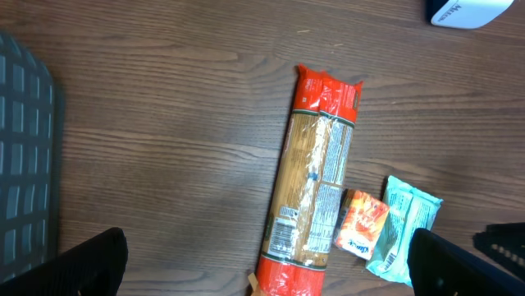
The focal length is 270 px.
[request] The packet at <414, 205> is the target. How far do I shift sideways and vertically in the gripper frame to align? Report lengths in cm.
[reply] 19.8 cm right; 14.8 cm down
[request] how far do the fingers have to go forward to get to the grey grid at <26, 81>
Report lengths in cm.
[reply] 18.2 cm
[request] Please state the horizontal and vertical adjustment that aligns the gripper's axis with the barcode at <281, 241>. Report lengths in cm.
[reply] 2.1 cm right; 16.5 cm down
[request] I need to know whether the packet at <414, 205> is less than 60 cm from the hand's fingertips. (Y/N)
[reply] Y
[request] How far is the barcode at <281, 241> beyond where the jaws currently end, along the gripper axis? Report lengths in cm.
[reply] 16.5 cm
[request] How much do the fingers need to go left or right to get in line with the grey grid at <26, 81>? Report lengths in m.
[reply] 0.226 m left
